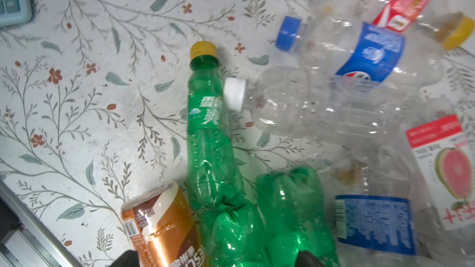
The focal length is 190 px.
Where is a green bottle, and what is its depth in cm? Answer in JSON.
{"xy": [215, 186], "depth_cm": 15.8}
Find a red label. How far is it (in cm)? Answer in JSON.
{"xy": [401, 11], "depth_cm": 18.1}
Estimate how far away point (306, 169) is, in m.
0.172
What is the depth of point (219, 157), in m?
0.160
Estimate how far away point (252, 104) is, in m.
0.182
